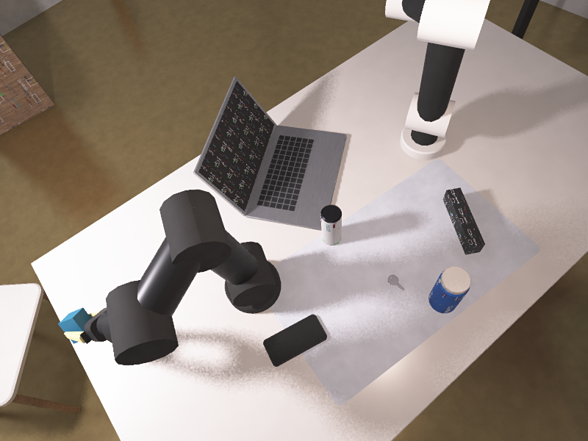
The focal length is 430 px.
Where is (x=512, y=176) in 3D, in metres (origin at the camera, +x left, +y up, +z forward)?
(-0.625, 0.125, 1.226)

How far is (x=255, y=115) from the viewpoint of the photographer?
51.08 inches

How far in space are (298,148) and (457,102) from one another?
1.761 ft

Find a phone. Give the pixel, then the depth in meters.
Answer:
(295, 340), 1.043 meters

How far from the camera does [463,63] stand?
1.461m

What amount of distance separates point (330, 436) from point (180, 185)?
812 millimetres

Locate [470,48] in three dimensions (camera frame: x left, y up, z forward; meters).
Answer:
(-0.345, 0.336, 0.839)

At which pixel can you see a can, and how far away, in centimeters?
(331, 224), 106.1 centimeters

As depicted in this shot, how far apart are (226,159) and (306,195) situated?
24.9cm

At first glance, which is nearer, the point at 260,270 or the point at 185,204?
the point at 185,204

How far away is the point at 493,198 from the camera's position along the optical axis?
119.6 centimetres

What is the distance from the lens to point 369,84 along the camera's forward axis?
1.450 m

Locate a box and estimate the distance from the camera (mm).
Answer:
[463,221], 1115 mm

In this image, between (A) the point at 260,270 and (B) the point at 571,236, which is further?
(B) the point at 571,236

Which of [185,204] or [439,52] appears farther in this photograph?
[439,52]

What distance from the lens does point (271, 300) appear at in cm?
107.3

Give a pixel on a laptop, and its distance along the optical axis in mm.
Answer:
[269, 163], 1309 mm

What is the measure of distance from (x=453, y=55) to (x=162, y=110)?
2.160 m

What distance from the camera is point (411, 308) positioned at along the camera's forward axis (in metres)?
1.065

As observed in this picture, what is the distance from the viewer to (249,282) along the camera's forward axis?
38.58 inches

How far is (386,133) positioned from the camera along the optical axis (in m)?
1.342
